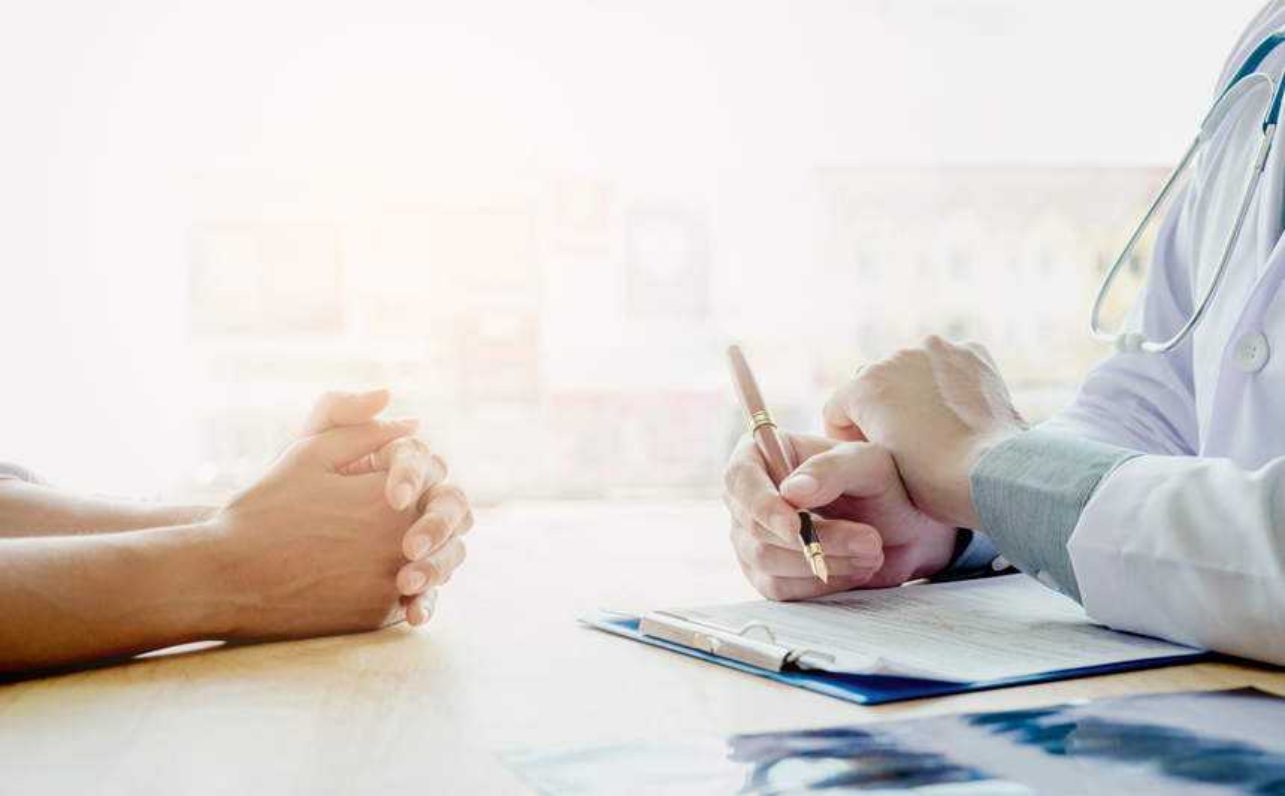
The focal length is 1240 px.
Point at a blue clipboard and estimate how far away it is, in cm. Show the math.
Position in the image: (871, 681)
Endpoints: (580, 619), (1208, 654)
Apparent size = √((1208 - 580)² + (654 - 619)²) = 629 px
Real size ≈ 27.4 cm
Distance = focal length × real size / apparent size = 1240 × 27.4 / 629 = 54.0 cm
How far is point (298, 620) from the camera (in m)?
0.679
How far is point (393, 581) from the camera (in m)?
0.705
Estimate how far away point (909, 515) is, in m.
0.763
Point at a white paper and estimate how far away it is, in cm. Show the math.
Position in the image: (945, 629)
Endpoints: (671, 611), (1196, 651)
Apparent size = √((1196 - 671)² + (651 - 611)²) = 527 px
Real size ≈ 26.9 cm
Distance = focal length × real size / apparent size = 1240 × 26.9 / 527 = 63.3 cm
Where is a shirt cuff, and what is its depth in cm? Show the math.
Position in the image: (1040, 499)
Endpoints: (1022, 571), (1057, 435)
Apparent size = √((1057 - 1022)² + (571 - 435)²) = 140 px
Real size ≈ 7.5 cm
Distance = focal length × real size / apparent size = 1240 × 7.5 / 140 = 66.4 cm
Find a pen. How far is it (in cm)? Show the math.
Position in the image: (773, 450)
Endpoints: (731, 348), (827, 581)
Apparent size = √((827 - 731)² + (581 - 348)²) = 252 px
Real size ≈ 15.9 cm
Distance = focal length × real size / apparent size = 1240 × 15.9 / 252 = 78.2 cm
